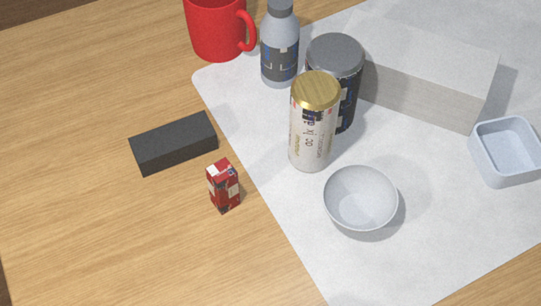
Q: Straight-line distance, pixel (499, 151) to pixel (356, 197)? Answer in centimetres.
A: 19 centimetres.
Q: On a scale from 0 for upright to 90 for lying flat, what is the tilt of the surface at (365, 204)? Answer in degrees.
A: 90°.
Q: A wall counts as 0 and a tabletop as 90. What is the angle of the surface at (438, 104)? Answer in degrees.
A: 0°.
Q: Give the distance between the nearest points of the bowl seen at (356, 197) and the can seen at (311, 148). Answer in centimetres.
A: 2 centimetres.
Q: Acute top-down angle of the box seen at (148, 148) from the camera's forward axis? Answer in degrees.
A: 65°.
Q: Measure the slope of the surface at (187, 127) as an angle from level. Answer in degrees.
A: 0°.
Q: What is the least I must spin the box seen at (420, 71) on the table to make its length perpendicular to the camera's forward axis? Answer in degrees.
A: 24°.
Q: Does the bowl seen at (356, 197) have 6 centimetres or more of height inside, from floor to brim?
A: No.
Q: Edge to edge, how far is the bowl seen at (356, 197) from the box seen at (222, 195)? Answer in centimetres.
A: 9 centimetres.
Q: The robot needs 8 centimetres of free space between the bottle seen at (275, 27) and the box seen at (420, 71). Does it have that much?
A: No.
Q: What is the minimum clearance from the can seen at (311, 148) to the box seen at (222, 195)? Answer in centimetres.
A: 8 centimetres.
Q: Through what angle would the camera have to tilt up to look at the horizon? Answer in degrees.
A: 58°.
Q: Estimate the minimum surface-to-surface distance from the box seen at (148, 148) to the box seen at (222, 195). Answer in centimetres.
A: 6 centimetres.
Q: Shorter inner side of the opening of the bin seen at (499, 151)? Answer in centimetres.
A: 6 centimetres.
